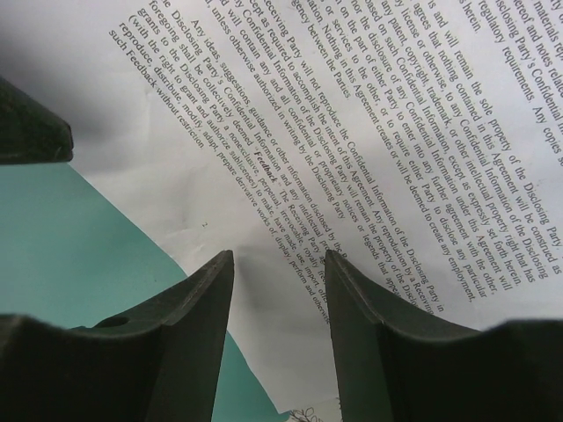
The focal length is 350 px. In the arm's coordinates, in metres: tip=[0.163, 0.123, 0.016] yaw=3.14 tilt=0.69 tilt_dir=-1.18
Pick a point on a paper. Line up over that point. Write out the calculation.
Paper: pixel (385, 134)
Going straight down, the gripper lands at: (283, 253)
Gap right in the picture ≈ 0.041 m
Gap up in the picture ≈ 0.053 m
Picture right, in the arm's axes = (cos(yaw), sin(yaw)) = (cos(3.14), sin(3.14)) = (-1.000, 0.002)
Picture up, in the arm's axes = (-sin(yaw), cos(yaw)) = (-0.002, -1.000)
Move = gap right · picture right + gap up · picture up = 0.041 · (-1.000, 0.002) + 0.053 · (-0.002, -1.000) = (-0.041, -0.053) m
New position = tip + move = (0.163, 0.123) + (-0.041, -0.053) = (0.122, 0.070) m
Length of the move = √((-0.041)² + (-0.053)²) = 0.067 m
Lined up already (within 0.02 m)? 0.067 ≥ 0.02, so no
